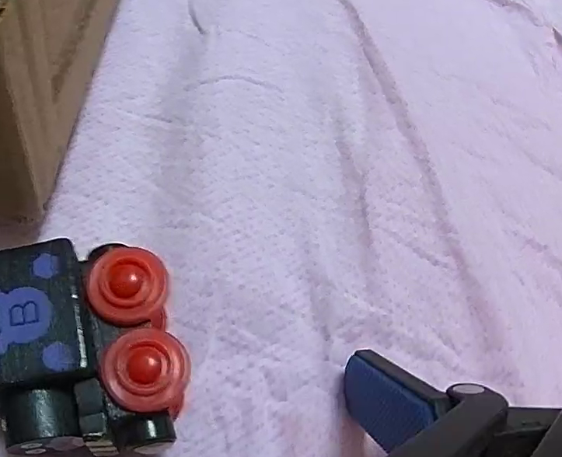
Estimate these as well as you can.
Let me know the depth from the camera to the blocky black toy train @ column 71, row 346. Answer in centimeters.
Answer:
The blocky black toy train @ column 71, row 346 sits about 11.7 centimeters away.
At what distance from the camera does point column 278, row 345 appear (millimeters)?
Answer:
Depth: 156 millimeters.
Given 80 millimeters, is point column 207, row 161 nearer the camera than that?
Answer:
No
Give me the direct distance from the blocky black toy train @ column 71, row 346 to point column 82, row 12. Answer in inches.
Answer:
Roughly 3.9 inches.
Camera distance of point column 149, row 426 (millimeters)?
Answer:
Its depth is about 121 millimeters.
